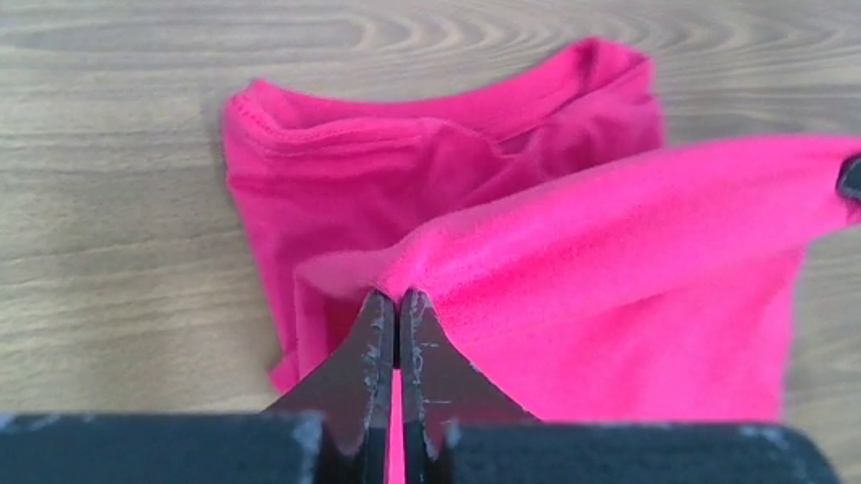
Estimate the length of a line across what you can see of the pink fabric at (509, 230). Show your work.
Physical size ~ 22.4 cm
Opposite edges: (246, 230), (832, 230)
Size in pixels = 832 - 246 = 586 px
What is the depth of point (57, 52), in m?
0.256
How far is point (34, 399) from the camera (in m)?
0.230
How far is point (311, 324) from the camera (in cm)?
25.0
